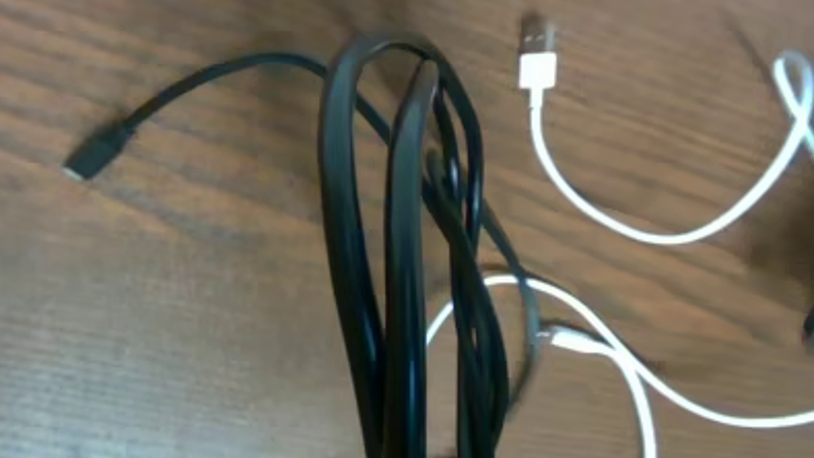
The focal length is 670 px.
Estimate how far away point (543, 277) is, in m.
0.289
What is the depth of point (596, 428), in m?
0.295
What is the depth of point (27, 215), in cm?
23.5
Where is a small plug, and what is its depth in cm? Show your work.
Location: (104, 145)
Endpoints: (71, 176), (125, 122)
Size in the image = √((125 − 71)² + (176 − 122)²) = 76 px
Physical size ≈ 2.7 cm
Depth = focal length × physical size / size in the image = 670 × 2.7 / 76 = 23.8 cm
